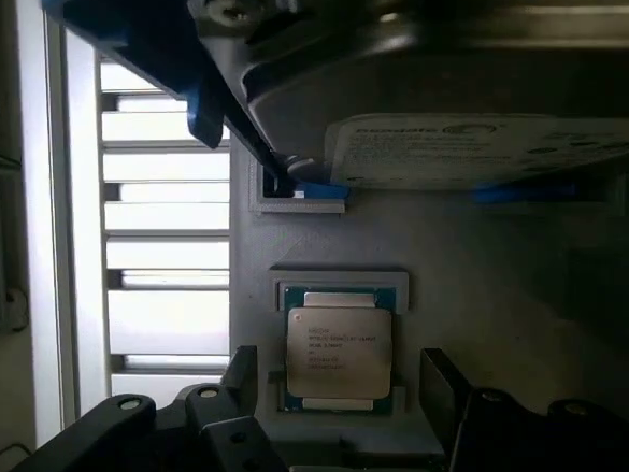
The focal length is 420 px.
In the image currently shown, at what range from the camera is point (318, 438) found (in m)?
0.185

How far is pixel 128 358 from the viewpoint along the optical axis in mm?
196

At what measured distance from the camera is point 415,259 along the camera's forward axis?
0.181m

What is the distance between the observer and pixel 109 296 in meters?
0.193

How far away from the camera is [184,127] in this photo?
7.38 inches

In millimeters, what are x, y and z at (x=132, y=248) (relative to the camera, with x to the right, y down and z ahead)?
(-83, 6, 191)

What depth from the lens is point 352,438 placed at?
18.6 cm

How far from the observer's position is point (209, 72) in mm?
53

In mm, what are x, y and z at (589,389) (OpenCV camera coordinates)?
(118, 66, 182)

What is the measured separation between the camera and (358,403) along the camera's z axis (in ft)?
0.568

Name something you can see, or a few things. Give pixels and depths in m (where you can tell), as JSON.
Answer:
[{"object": "cpu", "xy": [339, 349], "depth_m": 0.171}, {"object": "hard drive", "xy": [476, 146]}, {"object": "grey holder", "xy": [399, 281], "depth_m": 0.172}]

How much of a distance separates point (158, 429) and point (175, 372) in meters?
0.108

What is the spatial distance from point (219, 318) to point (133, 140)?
9.0cm

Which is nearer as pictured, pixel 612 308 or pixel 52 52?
pixel 612 308

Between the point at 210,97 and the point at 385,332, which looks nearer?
the point at 210,97

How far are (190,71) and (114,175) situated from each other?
160 mm

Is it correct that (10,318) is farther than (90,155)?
Yes

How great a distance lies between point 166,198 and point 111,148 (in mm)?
34
